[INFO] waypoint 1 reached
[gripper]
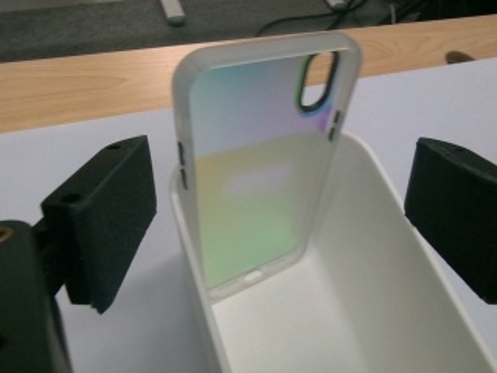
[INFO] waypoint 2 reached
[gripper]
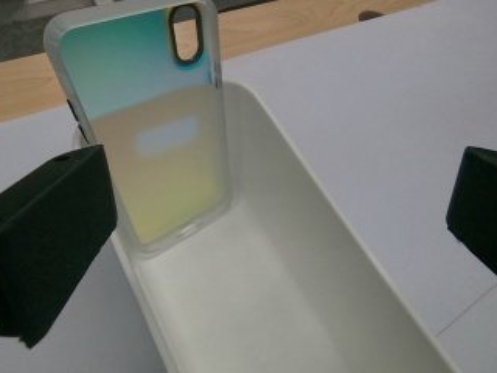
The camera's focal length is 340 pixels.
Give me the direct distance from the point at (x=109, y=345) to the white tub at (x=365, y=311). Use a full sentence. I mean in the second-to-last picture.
From the point at (x=109, y=345) to the white tub at (x=365, y=311) it is 5.6 inches.
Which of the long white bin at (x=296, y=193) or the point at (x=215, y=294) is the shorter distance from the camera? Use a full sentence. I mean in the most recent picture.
Comparing the long white bin at (x=296, y=193) with the point at (x=215, y=294), the nearer to the camera is the long white bin at (x=296, y=193).
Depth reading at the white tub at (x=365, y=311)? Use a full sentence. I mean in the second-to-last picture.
The range from the camera to the white tub at (x=365, y=311) is 7.3 inches.
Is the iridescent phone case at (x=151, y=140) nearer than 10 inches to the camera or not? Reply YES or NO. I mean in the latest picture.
YES
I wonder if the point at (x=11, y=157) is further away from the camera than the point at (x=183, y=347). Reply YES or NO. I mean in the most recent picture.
YES
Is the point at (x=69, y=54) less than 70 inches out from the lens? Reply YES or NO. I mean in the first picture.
YES
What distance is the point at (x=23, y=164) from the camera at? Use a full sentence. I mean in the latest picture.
Along the camera's viewing axis, the point at (x=23, y=164) is 10.0 inches out.
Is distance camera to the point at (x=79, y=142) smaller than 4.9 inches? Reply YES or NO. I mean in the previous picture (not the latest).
NO
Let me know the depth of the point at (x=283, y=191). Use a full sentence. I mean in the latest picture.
Relative to the camera, the point at (x=283, y=191) sits at a depth of 7.7 inches.
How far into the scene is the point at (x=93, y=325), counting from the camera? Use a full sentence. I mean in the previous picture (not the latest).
The distance between the lens and the point at (x=93, y=325) is 7.4 inches.
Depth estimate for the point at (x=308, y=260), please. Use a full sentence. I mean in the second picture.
From where the picture was taken, the point at (x=308, y=260) is about 7.8 inches away.
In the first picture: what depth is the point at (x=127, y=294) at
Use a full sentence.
Measured from the camera, the point at (x=127, y=294) is 7.9 inches away.
